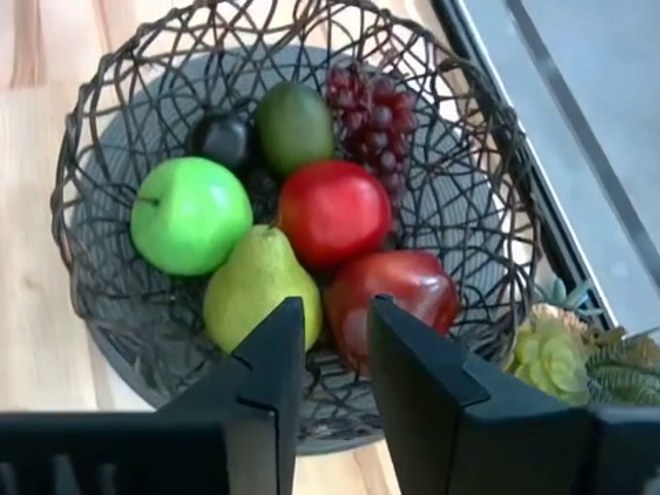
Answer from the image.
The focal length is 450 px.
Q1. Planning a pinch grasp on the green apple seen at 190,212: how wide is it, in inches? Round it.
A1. 3 in

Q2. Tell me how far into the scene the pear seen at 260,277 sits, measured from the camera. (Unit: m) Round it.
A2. 0.27 m

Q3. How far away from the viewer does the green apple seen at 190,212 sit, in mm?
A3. 281 mm

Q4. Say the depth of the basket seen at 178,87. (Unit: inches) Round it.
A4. 14 in

